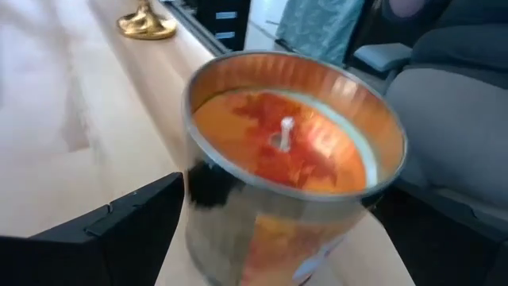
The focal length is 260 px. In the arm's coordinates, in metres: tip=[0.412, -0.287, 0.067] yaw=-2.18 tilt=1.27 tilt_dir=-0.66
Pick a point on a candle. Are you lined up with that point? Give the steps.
Candle: pixel (292, 162)
Where the gripper would land if lowered vertically: (279, 190)
Gap right in the image ≈ 0.004 m
Gap up in the image ≈ 0.008 m
Image right, in the arm's axes = (cos(yaw), sin(yaw)) = (cos(-2.18), sin(-2.18)) = (-0.572, -0.820)
Image up, in the arm's axes = (-sin(yaw), cos(yaw)) = (0.820, -0.572)
Move = gap right × image right + gap up × image up = 0.004 × (-0.572, -0.820) + 0.008 × (0.820, -0.572) = (0.004, -0.008) m
Target = tip + move = (0.412, -0.287) + (0.004, -0.008) = (0.416, -0.295) m
Length of the move = √(0.004² + (-0.008)²) = 0.009 m
Lined up (within 0.02 m)? 0.009 < 0.02, so yes
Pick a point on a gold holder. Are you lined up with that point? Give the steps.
Gold holder: pixel (148, 23)
Where the gripper would land if lowered vertically: (279, 190)
Gap right in the image ≈ -0.136 m
Gap up in the image ≈ 0.242 m
Image right, in the arm's axes = (cos(yaw), sin(yaw)) = (cos(-2.18), sin(-2.18)) = (-0.572, -0.820)
Image up, in the arm's axes = (-sin(yaw), cos(yaw)) = (0.820, -0.572)
Move = gap right × image right + gap up × image up = -0.136 × (-0.572, -0.820) + 0.242 × (0.820, -0.572) = (0.276, -0.027) m
Target = tip + move = (0.412, -0.287) + (0.276, -0.027) = (0.688, -0.314) m
Length of the move = √(0.276² + (-0.027)²) = 0.277 m
Lined up (within 0.02 m)? 0.277 ≥ 0.02, so no
